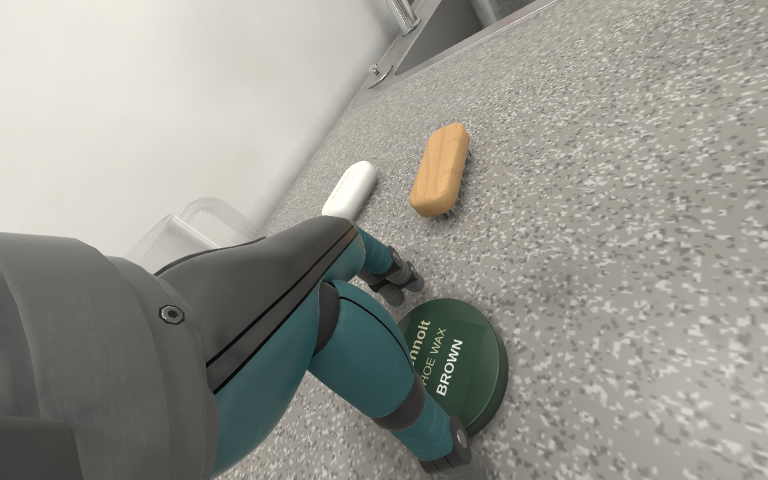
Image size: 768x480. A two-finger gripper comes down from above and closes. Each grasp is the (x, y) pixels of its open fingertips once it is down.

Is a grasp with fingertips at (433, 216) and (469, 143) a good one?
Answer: No

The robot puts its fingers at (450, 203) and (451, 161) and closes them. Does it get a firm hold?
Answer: No

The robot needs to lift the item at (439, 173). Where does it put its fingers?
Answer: [[410, 208], [473, 223]]

